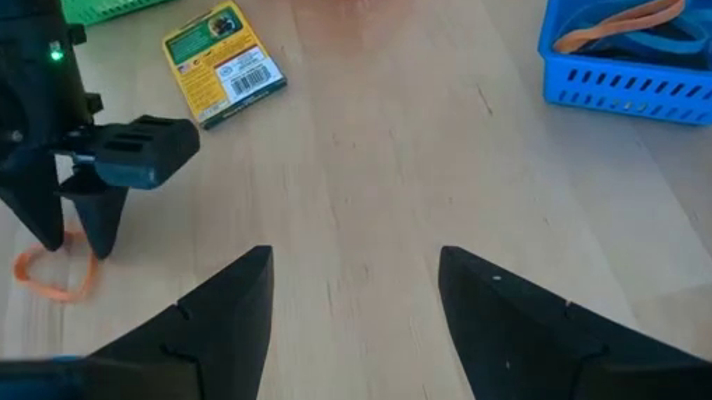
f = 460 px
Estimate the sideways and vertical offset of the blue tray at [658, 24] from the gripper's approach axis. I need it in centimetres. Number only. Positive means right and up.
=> (+18.9, +5.3)
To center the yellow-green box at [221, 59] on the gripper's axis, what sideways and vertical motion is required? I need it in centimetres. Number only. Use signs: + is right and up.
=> (-8.8, +2.6)
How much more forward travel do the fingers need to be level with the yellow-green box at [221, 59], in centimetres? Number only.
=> 27.1
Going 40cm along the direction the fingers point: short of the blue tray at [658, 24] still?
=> No
